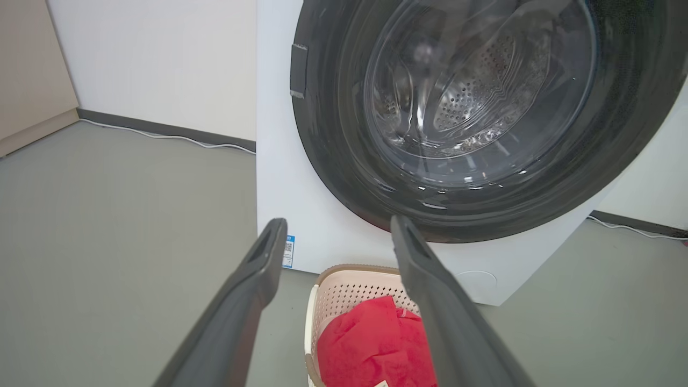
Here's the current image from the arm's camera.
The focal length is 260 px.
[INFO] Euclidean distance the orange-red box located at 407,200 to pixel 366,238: not found
